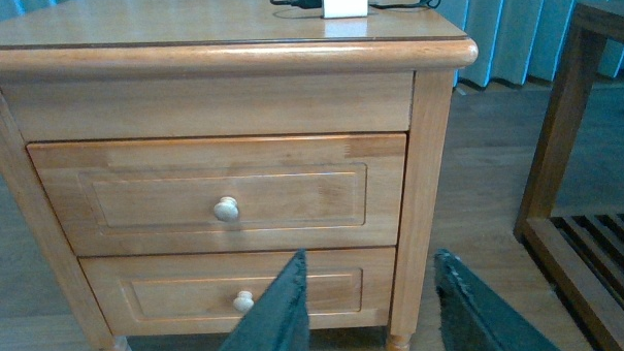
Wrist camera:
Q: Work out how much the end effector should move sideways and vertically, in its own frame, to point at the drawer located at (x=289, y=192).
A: Left: 0.053 m, then down: 0.170 m.
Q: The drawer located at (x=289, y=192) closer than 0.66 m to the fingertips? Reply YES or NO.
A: YES.
